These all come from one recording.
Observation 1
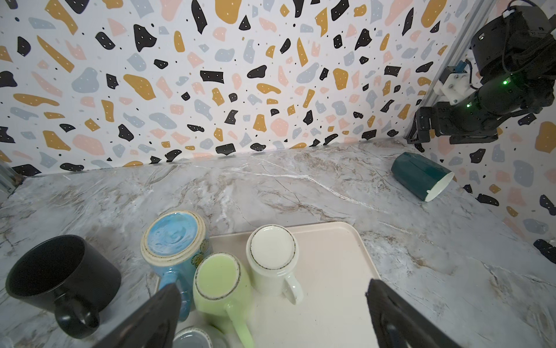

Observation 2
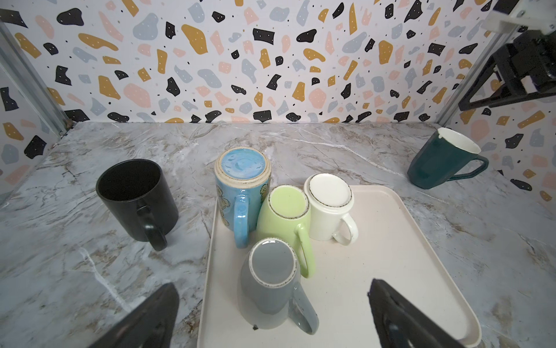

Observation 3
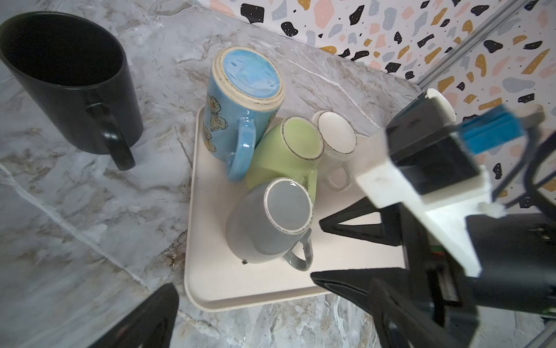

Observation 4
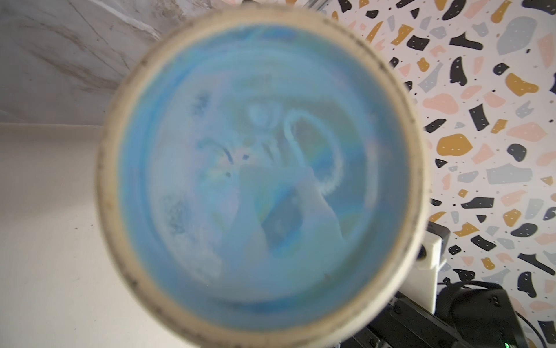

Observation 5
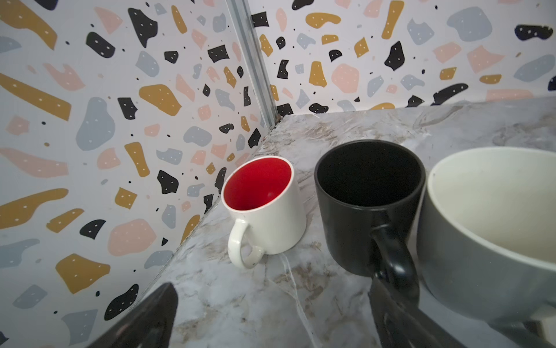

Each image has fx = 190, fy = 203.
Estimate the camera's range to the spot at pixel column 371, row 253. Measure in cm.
15.7 cm

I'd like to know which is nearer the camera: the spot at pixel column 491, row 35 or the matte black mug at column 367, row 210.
the matte black mug at column 367, row 210

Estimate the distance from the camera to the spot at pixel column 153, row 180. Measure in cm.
31.0 cm

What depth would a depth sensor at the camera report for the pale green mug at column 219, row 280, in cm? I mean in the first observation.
24.0 cm

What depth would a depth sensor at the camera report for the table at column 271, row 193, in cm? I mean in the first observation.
48.1 cm

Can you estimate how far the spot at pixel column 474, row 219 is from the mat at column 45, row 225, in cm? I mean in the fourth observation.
79.4 cm

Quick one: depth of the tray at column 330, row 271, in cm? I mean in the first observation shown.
35.6 cm

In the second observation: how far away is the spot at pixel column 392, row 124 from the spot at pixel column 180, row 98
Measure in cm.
66.1 cm

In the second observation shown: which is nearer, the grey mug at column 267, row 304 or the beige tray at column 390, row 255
the grey mug

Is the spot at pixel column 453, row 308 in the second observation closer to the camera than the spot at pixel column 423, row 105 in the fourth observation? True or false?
true

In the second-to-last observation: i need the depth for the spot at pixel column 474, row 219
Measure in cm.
50.4 cm

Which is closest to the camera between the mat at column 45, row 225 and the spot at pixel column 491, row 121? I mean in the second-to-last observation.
the mat at column 45, row 225

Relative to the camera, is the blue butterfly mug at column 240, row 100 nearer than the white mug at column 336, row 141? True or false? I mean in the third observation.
true

